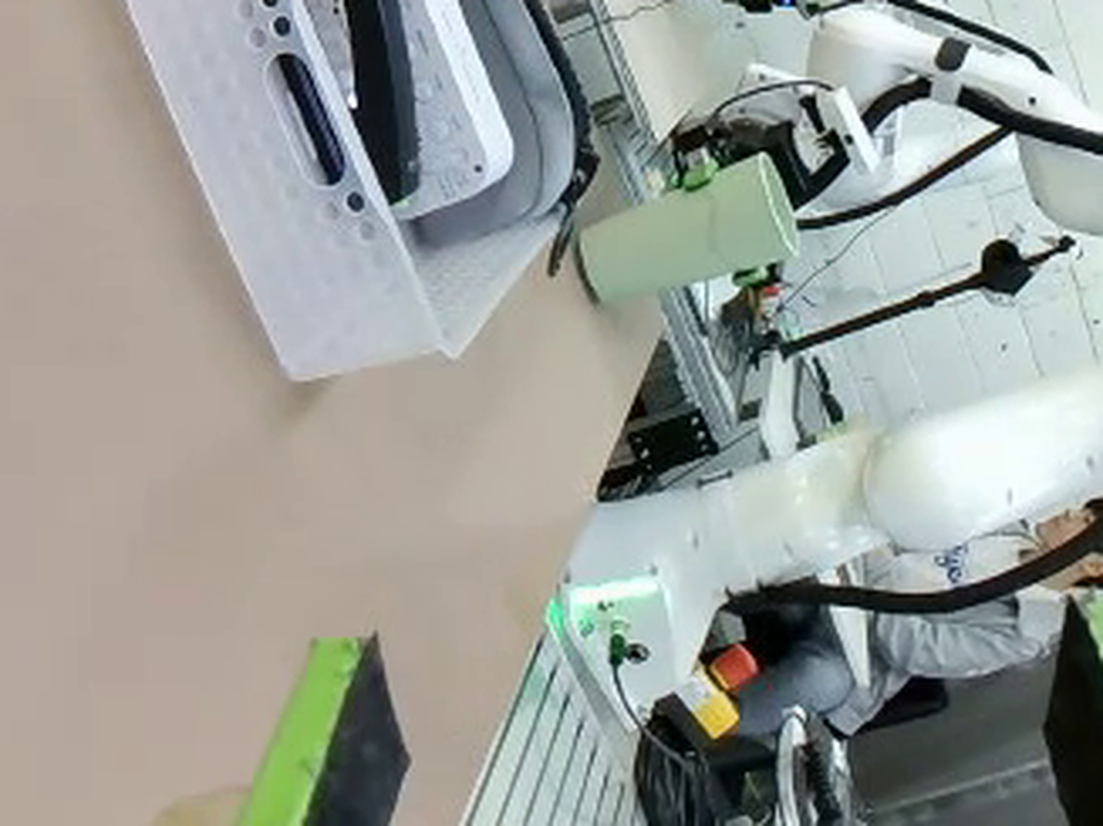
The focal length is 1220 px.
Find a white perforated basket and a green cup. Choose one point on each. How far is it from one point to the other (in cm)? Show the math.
White perforated basket: pixel (349, 295), depth ≈ 46.0 cm
Green cup: pixel (723, 227), depth ≈ 92.8 cm
Offset across the image ≈ 18.3 cm
Depth offset = 92.8 − 46.0 = 46.8 cm
Total distance = √(offset across the image² + depth offset²) = √(18.3² + 46.8²) = 50.3 cm
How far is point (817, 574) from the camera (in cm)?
105.5
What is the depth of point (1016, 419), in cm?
96.4
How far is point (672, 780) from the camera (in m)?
1.129
